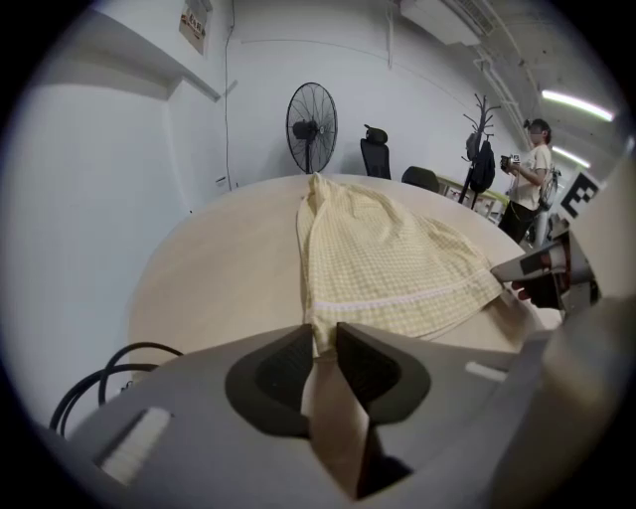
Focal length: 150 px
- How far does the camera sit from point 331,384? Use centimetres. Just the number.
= 8.2
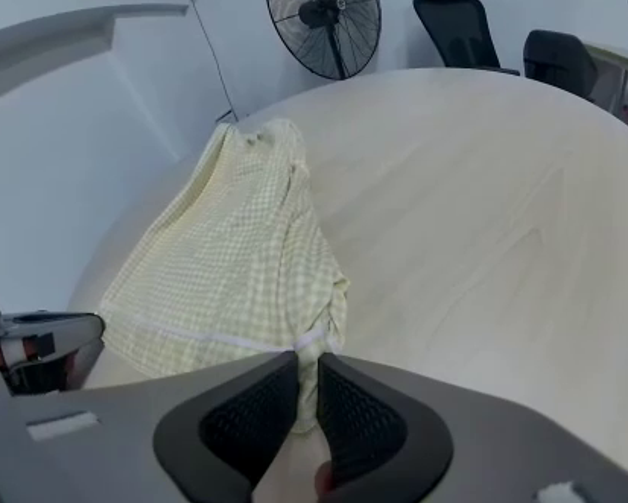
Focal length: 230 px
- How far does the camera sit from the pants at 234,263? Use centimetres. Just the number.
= 17.4
